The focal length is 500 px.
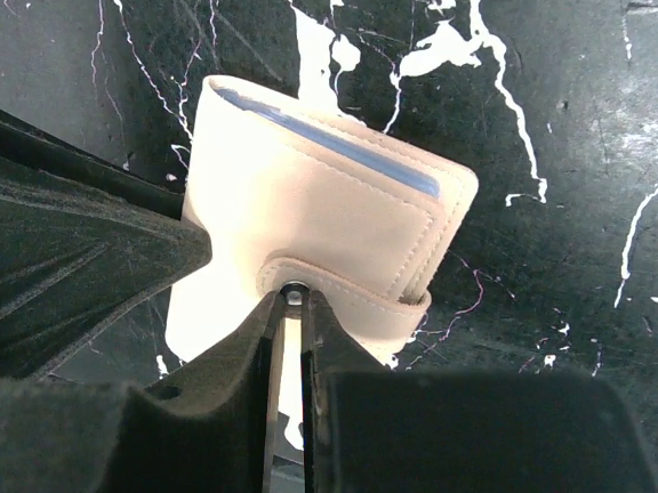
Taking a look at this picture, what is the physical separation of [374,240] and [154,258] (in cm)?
6.2

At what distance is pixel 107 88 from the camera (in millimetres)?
153

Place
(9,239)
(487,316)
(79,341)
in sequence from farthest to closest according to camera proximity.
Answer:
(487,316) > (79,341) > (9,239)

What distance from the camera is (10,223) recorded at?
0.107 m

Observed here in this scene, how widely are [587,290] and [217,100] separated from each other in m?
0.115

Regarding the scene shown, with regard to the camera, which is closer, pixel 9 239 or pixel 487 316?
pixel 9 239

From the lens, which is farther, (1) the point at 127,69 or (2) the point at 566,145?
(1) the point at 127,69

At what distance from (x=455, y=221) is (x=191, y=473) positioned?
0.099 metres

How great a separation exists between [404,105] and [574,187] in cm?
4.8

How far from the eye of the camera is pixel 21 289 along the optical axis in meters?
0.113

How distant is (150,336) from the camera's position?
215mm

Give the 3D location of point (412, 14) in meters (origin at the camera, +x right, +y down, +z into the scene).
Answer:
(0.020, -0.055, 0.117)

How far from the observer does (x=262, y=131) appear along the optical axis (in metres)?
0.132

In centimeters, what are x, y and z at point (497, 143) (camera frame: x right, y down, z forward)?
(4.3, -2.6, 12.7)

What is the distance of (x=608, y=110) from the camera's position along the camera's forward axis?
115 mm

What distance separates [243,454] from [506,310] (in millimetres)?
102

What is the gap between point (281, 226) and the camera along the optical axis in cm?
14.3

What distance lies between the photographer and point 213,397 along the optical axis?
7.0 centimetres

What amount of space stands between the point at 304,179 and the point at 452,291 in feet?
0.193

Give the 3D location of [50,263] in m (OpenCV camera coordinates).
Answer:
(-0.068, 0.004, 0.119)

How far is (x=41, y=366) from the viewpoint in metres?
0.124

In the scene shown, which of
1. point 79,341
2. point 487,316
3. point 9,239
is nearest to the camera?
point 9,239

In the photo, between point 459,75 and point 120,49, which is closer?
point 459,75
